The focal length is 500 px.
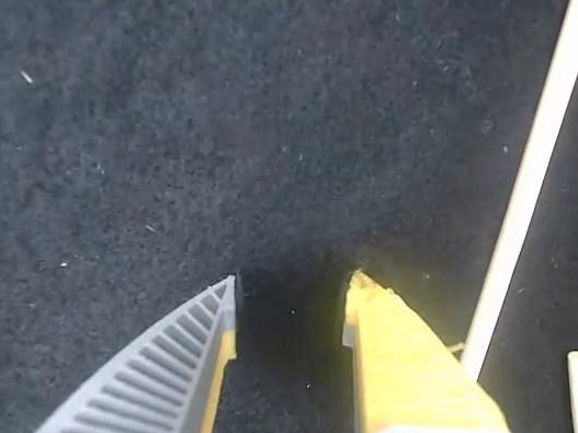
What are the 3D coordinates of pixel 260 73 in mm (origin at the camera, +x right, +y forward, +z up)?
(-6, 113, 32)

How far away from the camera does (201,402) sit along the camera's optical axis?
0.092m

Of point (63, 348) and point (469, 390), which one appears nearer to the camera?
point (469, 390)

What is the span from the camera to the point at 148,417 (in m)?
0.081

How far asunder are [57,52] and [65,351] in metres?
0.074

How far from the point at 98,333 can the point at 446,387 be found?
0.088m

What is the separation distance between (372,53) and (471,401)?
0.245ft

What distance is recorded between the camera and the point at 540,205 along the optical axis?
0.406ft

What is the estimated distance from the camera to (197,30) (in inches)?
4.35

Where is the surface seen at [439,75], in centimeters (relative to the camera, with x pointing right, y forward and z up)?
(3.4, 11.4, 3.2)

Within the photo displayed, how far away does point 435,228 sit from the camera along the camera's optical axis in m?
0.124

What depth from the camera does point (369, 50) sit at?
0.113 metres

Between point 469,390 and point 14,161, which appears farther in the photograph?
point 14,161

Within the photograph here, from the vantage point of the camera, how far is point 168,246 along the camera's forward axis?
12.4 cm

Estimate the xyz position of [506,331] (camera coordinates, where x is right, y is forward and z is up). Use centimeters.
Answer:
(5.8, 13.3, -3.1)

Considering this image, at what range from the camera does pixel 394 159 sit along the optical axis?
119 mm

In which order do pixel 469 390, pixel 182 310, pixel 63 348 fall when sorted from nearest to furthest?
pixel 469 390
pixel 182 310
pixel 63 348

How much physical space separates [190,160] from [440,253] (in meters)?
0.066

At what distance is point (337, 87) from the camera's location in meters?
0.114

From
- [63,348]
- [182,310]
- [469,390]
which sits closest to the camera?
[469,390]

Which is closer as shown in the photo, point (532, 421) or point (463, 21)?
point (463, 21)

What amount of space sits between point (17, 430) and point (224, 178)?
3.57 inches
